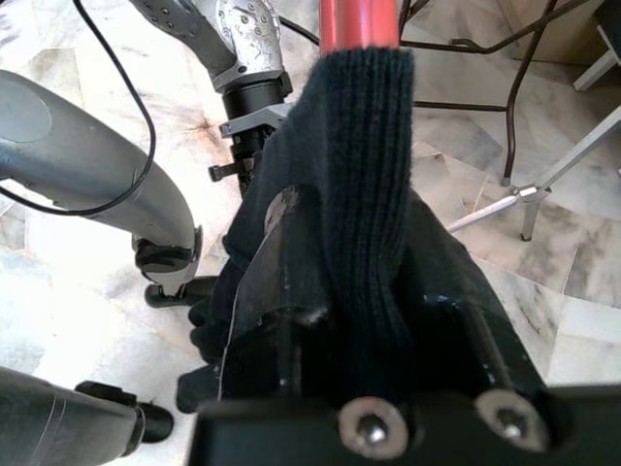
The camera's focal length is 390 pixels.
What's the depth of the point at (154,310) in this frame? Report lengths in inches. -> 34.5
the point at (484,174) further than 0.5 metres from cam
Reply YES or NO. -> YES
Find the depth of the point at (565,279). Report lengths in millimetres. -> 1100
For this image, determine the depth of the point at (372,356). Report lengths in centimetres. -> 6.4
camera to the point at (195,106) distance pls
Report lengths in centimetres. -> 110.4
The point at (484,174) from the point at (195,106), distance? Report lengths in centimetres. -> 88.5
